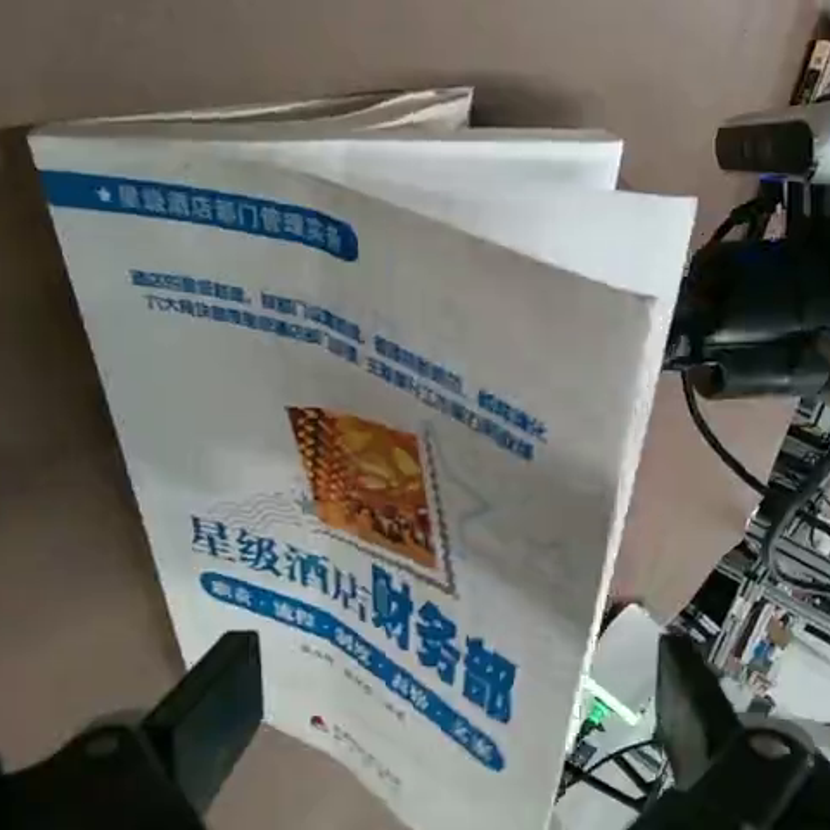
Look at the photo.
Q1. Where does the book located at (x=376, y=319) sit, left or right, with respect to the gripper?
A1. Looks like left.

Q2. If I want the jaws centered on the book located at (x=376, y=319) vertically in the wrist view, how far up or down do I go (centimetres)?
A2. A correction of 7.4 centimeters up.

